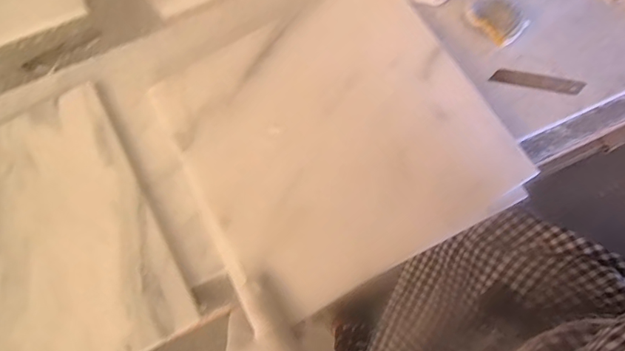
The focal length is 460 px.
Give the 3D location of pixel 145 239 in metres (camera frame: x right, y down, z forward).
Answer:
(-0.169, 0.066, 0.487)

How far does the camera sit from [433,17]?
0.522 meters

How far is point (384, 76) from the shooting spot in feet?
1.630

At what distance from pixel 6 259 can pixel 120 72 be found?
0.231m

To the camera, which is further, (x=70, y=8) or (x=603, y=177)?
(x=603, y=177)

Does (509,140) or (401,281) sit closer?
(509,140)

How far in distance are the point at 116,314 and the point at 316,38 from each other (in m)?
0.353

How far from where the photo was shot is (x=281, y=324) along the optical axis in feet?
1.376

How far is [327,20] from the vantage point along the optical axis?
530 millimetres

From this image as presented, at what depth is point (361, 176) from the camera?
0.476m

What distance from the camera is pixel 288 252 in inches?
17.80

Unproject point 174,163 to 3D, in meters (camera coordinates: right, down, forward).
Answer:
(-0.143, -0.012, 0.501)

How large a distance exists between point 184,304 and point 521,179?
0.360 metres

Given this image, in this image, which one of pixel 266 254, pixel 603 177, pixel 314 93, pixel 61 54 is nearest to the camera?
pixel 266 254

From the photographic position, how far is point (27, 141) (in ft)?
1.754

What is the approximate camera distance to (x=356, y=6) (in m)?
0.531

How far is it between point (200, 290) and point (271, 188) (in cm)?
12.4

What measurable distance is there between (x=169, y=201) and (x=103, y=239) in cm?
7.4

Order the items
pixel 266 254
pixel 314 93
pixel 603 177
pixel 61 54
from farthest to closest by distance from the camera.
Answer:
pixel 603 177 > pixel 61 54 > pixel 314 93 > pixel 266 254

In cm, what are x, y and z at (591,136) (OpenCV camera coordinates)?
(30.6, -4.3, 48.1)

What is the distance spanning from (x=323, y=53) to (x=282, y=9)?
0.092 m

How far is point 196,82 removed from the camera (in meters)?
0.524
